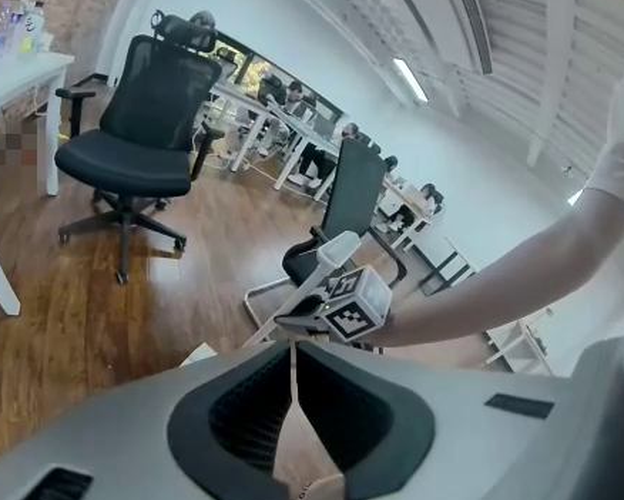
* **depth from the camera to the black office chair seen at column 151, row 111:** 0.75 m
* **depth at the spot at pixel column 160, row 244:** 1.03 m
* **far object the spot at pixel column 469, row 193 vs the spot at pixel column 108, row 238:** the spot at pixel column 469, row 193
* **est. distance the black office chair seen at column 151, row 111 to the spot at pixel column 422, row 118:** 5.08 m
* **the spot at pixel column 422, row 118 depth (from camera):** 4.00 m
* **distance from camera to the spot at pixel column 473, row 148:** 3.40 m
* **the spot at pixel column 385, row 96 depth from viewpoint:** 4.48 m
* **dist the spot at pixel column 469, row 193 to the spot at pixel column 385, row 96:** 3.12 m
